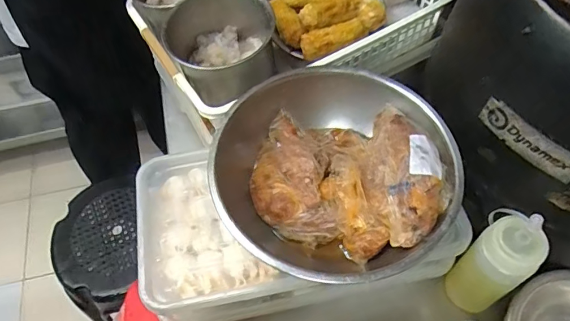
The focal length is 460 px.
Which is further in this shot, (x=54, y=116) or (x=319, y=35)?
(x=54, y=116)

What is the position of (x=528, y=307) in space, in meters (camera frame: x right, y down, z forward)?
(0.249, 0.150, 0.466)

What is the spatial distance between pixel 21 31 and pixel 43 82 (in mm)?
186

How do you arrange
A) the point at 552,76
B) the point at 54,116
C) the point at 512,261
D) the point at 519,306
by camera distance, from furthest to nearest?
1. the point at 54,116
2. the point at 519,306
3. the point at 512,261
4. the point at 552,76

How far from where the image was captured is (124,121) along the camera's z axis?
1.078 meters

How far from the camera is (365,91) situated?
1.524 ft

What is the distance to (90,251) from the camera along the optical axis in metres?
1.035

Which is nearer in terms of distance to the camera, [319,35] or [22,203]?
[319,35]

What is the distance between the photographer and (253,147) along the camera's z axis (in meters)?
0.474

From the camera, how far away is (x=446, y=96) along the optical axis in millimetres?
464

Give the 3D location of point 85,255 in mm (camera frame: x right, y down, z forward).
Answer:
(-450, 214, 1029)

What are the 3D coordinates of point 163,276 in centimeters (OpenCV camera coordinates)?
(-11.3, 10.9, 42.5)

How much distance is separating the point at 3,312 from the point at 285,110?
1.361 metres

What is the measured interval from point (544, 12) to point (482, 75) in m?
0.095

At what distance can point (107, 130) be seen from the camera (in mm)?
1122

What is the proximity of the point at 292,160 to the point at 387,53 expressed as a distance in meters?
0.240

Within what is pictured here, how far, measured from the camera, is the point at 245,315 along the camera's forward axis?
461 millimetres

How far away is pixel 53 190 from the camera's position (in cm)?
166.1

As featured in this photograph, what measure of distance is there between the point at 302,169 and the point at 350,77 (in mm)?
113

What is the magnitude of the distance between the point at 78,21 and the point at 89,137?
1.522ft

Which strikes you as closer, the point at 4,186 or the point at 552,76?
the point at 552,76

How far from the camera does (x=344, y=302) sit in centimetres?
53.0

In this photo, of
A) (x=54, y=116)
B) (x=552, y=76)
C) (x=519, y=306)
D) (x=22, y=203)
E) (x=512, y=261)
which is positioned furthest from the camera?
(x=22, y=203)
